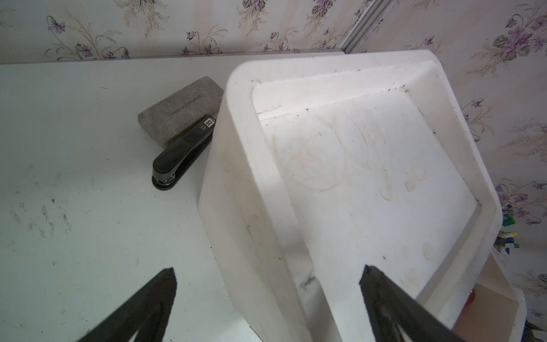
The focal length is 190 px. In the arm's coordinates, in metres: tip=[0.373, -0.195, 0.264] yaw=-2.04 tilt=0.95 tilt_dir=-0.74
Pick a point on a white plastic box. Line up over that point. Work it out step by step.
White plastic box: pixel (346, 179)
Going straight down, the gripper lands at: (215, 268)
Offset right in the image ≈ 0.069 m
Offset up in the image ≈ 0.062 m
Image right, in the arm's axes = (cos(yaw), sin(yaw)) = (cos(-2.04), sin(-2.04)) = (-0.452, -0.892)
Image up, in the arm's axes = (-sin(yaw), cos(yaw)) = (0.892, -0.452)
Move = offset right × image right + offset up × image up = 0.069 × (-0.452, -0.892) + 0.062 × (0.892, -0.452) = (0.024, -0.090) m
New position = tip + move = (0.373, -0.195) + (0.024, -0.090) = (0.397, -0.285) m
Length of the move = √(0.024² + (-0.090)²) = 0.093 m
Lined up already (within 0.02 m)? 0.093 ≥ 0.02, so no
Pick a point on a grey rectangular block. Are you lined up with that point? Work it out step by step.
Grey rectangular block: pixel (171, 116)
Going straight down, the gripper lands at: (215, 268)
Offset right in the image ≈ -0.105 m
Offset up in the image ≈ 0.226 m
Image right, in the arm's axes = (cos(yaw), sin(yaw)) = (cos(-2.04), sin(-2.04)) = (-0.452, -0.892)
Image up, in the arm's axes = (-sin(yaw), cos(yaw)) = (0.892, -0.452)
Move = offset right × image right + offset up × image up = -0.105 × (-0.452, -0.892) + 0.226 × (0.892, -0.452) = (0.249, -0.008) m
New position = tip + move = (0.373, -0.195) + (0.249, -0.008) = (0.622, -0.203) m
Length of the move = √(0.249² + (-0.008)²) = 0.249 m
Lined up (within 0.02 m)? 0.249 ≥ 0.02, so no
